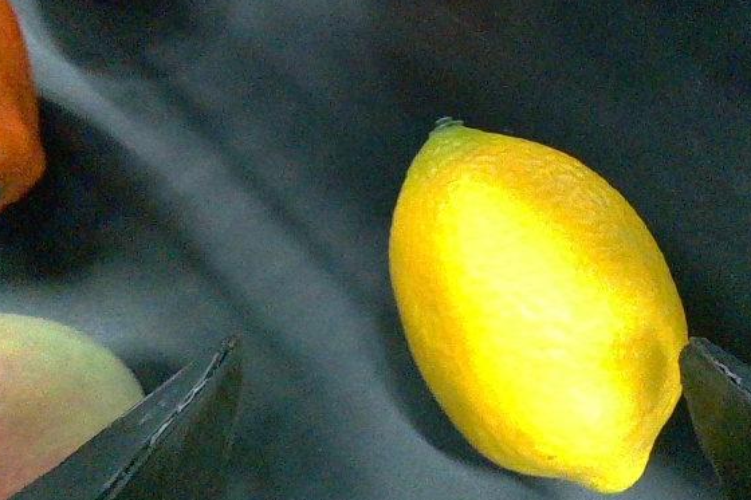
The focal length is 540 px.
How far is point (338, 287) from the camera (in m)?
0.172
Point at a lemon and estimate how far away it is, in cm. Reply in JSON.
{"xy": [535, 303], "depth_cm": 10.5}
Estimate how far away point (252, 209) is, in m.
0.179
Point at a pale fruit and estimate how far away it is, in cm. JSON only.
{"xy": [39, 406], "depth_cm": 10.4}
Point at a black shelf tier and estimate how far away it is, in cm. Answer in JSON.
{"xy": [255, 177], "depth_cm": 18.4}
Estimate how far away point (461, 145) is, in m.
0.130
